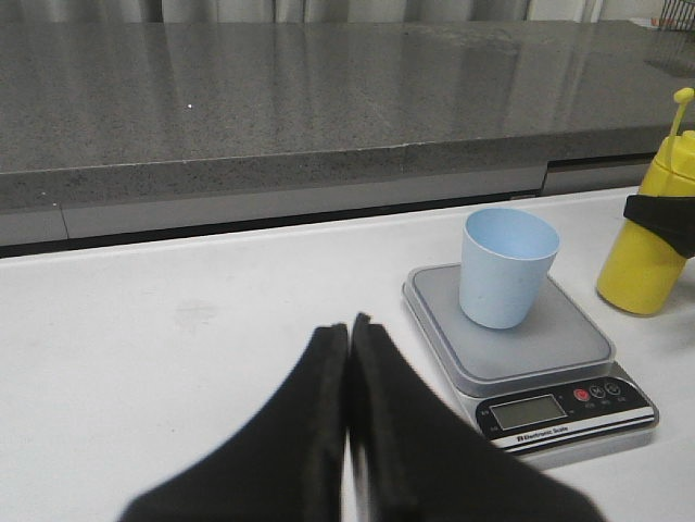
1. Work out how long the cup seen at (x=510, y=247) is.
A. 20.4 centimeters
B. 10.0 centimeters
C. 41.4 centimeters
B
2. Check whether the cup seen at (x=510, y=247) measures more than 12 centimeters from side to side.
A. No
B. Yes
A
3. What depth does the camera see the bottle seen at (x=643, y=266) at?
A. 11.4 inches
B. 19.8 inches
B
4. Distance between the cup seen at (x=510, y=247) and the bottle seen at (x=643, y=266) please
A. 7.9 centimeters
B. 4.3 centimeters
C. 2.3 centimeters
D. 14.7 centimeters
D
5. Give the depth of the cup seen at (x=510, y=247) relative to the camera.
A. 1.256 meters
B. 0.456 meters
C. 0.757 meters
B
